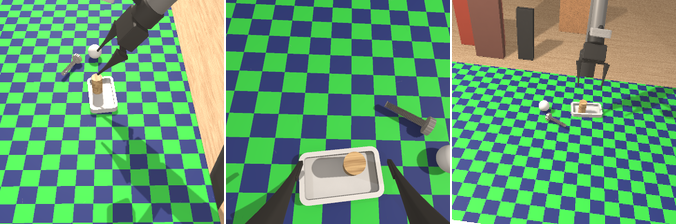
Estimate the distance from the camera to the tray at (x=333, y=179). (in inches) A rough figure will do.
11
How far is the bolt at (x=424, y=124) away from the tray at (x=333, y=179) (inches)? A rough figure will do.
6
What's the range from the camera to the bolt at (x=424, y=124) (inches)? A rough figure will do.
11
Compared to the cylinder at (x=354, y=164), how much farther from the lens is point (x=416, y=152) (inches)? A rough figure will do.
2
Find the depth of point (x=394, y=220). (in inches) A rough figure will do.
10
